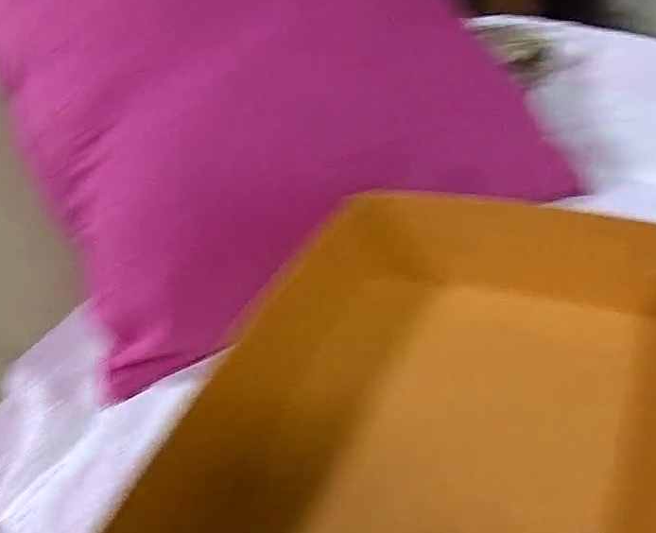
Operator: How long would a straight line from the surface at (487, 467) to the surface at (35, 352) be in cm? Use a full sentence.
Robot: Going straight from the surface at (487, 467) to the surface at (35, 352) covers 28.6 cm.
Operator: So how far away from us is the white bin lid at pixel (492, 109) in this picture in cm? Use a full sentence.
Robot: I'd need a view that shows the white bin lid, and this one doesn't.
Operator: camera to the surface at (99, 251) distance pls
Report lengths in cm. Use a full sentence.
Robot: The distance between the camera and the surface at (99, 251) comes out to 32.5 cm.
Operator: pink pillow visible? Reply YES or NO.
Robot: YES
